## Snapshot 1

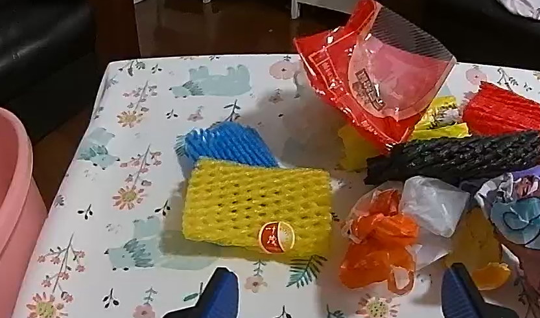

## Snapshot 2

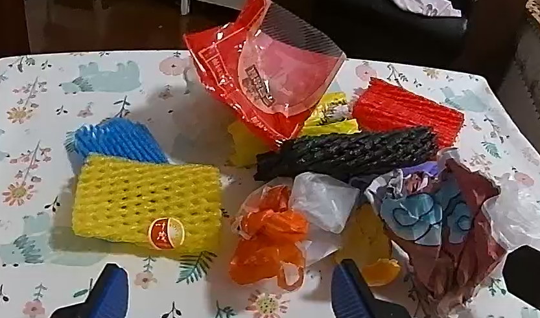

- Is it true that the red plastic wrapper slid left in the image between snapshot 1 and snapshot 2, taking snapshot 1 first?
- Yes
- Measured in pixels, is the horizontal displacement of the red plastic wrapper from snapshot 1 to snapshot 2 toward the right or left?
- Left
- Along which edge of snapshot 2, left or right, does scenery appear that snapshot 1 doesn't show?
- Right
